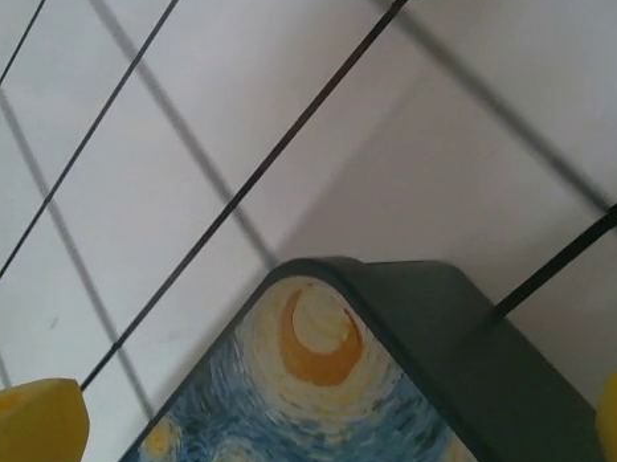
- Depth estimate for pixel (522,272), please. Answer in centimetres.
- 15.4 centimetres.
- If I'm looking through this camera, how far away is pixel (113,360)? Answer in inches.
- 10.3 inches.
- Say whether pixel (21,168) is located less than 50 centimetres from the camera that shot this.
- Yes.
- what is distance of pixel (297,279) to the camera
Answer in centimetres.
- 10.9 centimetres.
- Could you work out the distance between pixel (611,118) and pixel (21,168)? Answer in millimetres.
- 312 millimetres.
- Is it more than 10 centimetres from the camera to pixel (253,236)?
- Yes.
